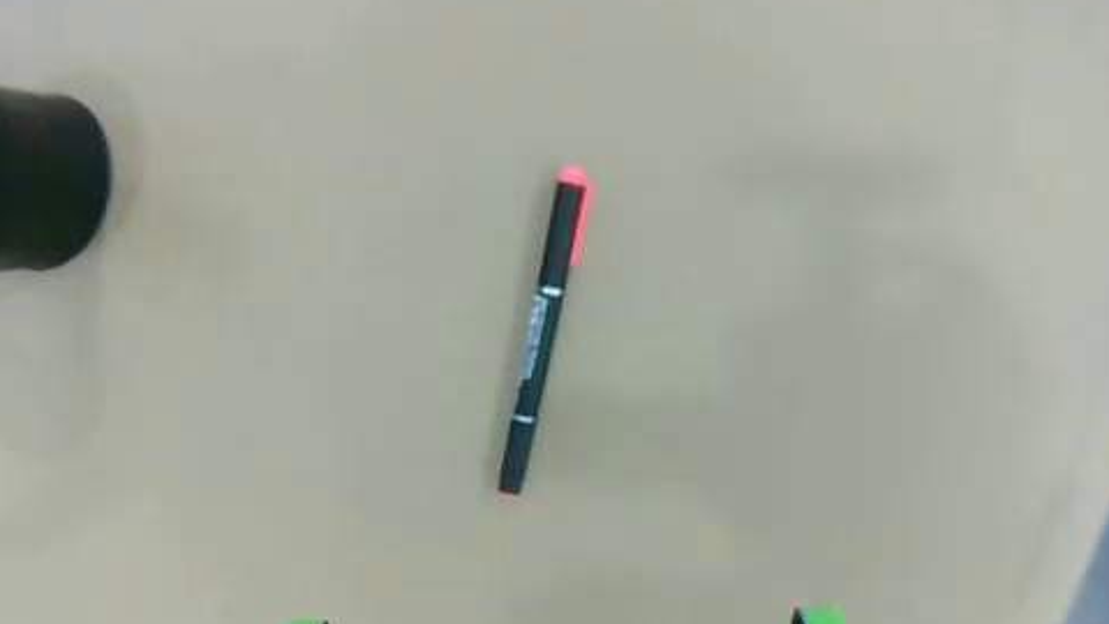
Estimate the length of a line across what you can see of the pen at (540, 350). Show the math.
Actual span ≈ 13.3 cm
Opposite edges: (509, 498), (578, 170)
Apparent span = √((578 − 509)² + (498 − 170)²) = 335 px
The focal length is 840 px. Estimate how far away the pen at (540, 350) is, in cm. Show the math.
Depth = focal length × actual span ÷ apparent span = 840 × 13.3 ÷ 335 = 33.3 cm
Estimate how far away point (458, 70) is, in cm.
31.8
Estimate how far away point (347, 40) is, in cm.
31.7
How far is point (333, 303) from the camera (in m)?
0.34
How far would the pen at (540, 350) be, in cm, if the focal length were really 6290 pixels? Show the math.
Depth = focal length × actual span ÷ apparent span = 6290 × 13.3 ÷ 335 = 249.7 cm
